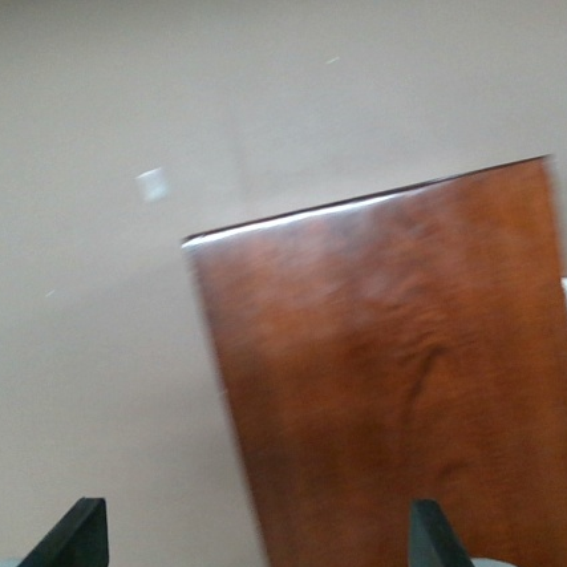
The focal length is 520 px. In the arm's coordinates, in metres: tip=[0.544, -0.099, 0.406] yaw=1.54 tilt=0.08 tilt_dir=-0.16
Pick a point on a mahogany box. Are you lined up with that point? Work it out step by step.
Mahogany box: at (395, 425)
Where the gripper would land: (280, 363)
Error right in the image ≈ 0.082 m
Error up in the image ≈ -0.048 m
Image right, in the arm's axes = (cos(yaw), sin(yaw)) = (cos(1.54), sin(1.54)) = (0.031, 1.000)
Image up, in the arm's axes = (-sin(yaw), cos(yaw)) = (-1.000, 0.031)
Move = error right × image right + error up × image up = 0.082 × (0.031, 1.000) + (-0.048) × (-1.000, 0.031) = (0.051, 0.081) m
Goal = tip + move = (0.544, -0.099) + (0.051, 0.081) = (0.595, -0.018) m
Length of the move = √(0.051² + 0.081²) = 0.096 m
Lined up (within 0.02 m)? 0.096 ≥ 0.02, so no
